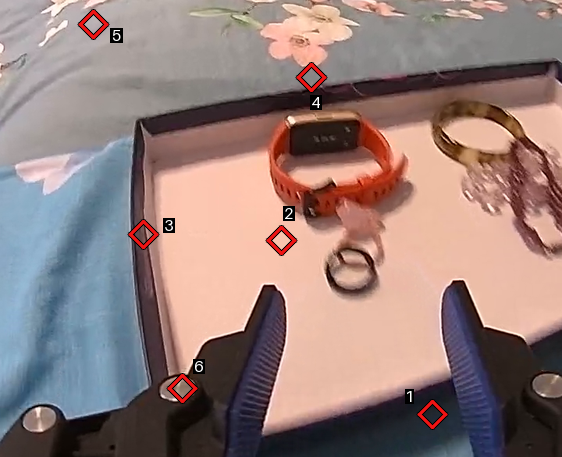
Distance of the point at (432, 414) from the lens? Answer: around 16.9 cm
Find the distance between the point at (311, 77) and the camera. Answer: around 46.4 cm
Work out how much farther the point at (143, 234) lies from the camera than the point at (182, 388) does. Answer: around 12.9 cm
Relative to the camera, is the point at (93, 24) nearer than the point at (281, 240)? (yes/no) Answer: no
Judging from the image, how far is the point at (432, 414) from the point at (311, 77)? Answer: around 37.1 cm
